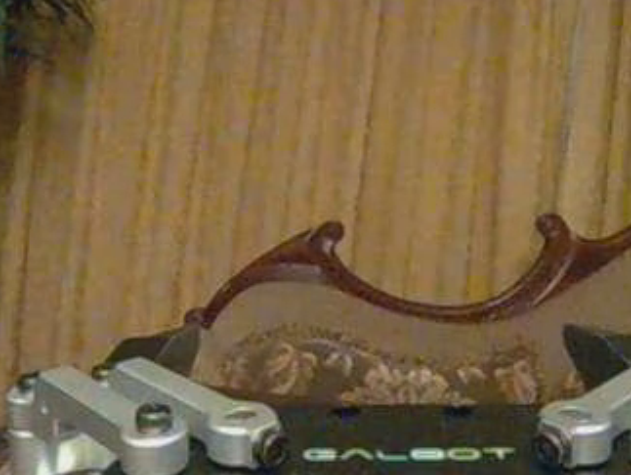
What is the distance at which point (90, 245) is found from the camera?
251.5 cm

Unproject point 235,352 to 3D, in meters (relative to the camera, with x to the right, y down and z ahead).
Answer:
(-0.174, 0.249, 1.728)

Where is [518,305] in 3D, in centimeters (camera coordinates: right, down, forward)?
(51.5, 17.1, 195.7)

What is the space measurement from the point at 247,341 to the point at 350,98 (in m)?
1.00

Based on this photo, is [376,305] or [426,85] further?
[426,85]

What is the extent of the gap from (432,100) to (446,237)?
442mm

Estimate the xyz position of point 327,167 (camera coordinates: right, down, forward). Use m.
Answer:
(0.038, -0.228, 2.462)

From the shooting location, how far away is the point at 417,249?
2489 mm

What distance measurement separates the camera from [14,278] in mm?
2514

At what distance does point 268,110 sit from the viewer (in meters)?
2.45

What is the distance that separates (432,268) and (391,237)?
6.68 inches

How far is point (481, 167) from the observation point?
8.004 feet

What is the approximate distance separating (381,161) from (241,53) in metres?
0.57

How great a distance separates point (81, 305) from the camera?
8.296ft

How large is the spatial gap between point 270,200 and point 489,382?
40.51 inches

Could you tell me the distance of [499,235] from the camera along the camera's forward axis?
96.31 inches

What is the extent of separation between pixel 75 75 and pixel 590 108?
1.65m

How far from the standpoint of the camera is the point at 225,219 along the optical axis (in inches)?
98.64

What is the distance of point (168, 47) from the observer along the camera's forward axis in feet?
8.02

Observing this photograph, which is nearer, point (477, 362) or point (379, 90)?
point (477, 362)
